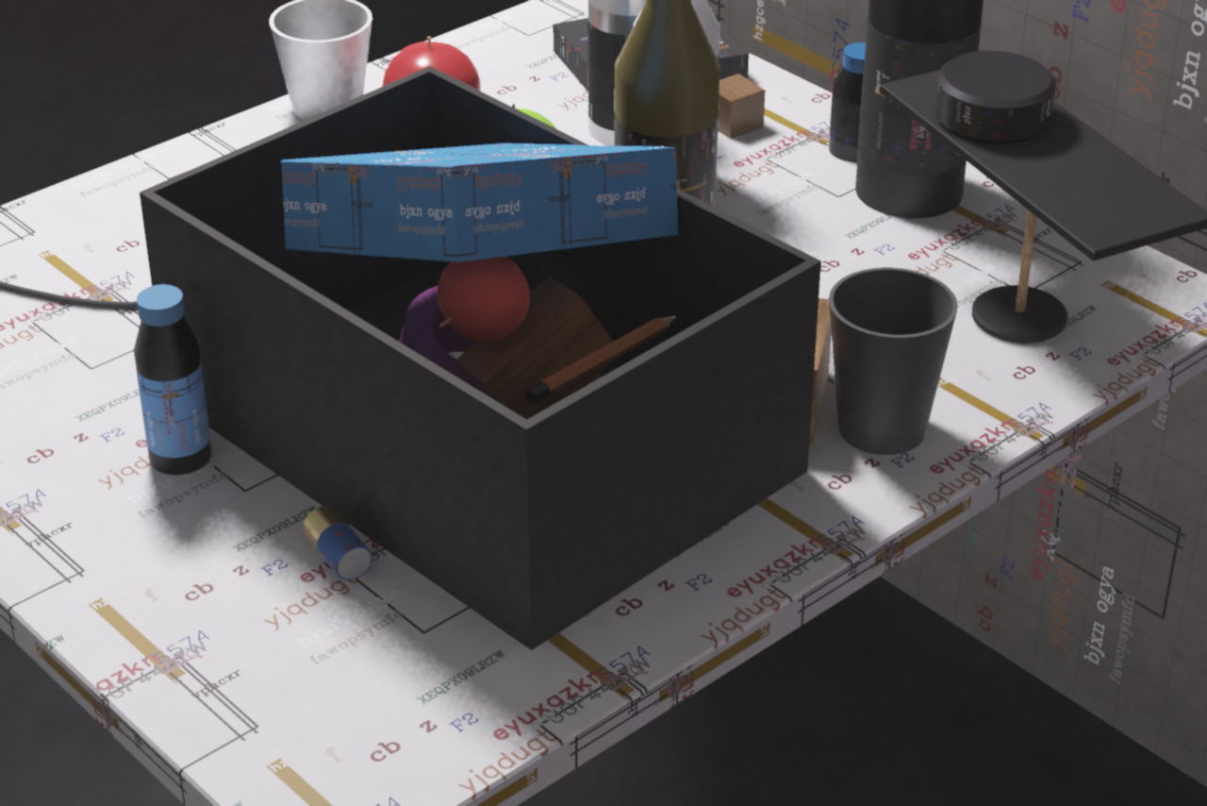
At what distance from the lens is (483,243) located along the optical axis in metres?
1.421

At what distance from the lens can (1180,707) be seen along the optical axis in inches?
85.84

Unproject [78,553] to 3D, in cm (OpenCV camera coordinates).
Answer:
(-34.3, 9.8, 151.4)

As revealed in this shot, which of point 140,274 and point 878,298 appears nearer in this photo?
point 878,298

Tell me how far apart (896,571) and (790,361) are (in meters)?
0.954

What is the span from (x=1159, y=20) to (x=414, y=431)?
2.610 ft

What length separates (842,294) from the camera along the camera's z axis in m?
1.588

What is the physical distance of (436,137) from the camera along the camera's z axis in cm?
172.7

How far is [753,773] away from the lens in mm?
2211

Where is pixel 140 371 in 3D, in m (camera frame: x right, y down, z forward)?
(-0.308, -0.021, 1.540)

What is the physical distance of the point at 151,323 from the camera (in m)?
1.518

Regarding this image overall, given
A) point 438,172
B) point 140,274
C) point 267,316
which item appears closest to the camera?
point 438,172

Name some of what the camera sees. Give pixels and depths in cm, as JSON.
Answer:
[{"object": "box", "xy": [479, 200], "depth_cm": 141.5}, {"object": "block", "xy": [537, 350], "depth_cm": 148.9}]

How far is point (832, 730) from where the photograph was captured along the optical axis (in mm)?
2259

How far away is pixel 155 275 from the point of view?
5.216ft

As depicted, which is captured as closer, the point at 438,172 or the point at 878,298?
the point at 438,172

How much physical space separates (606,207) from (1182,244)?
2.186 ft

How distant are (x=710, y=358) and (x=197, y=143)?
26.94 inches
